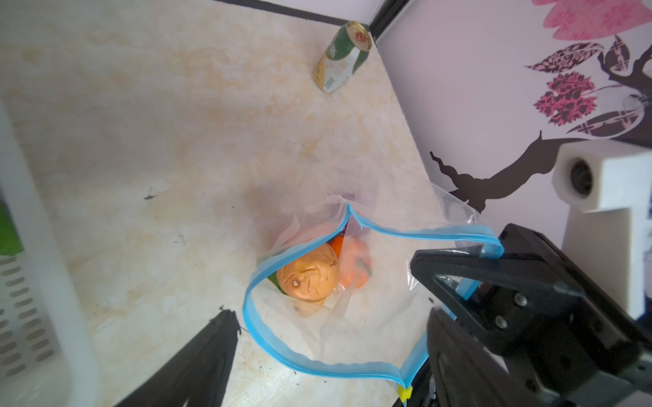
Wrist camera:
| the potato at (306, 278) depth estimate | 258mm |
| camera range to the spot at (439, 61) | 575mm |
| estimated depth of the green-white can at (343, 56) | 393mm |
| depth at the spot at (268, 224) | 341mm |
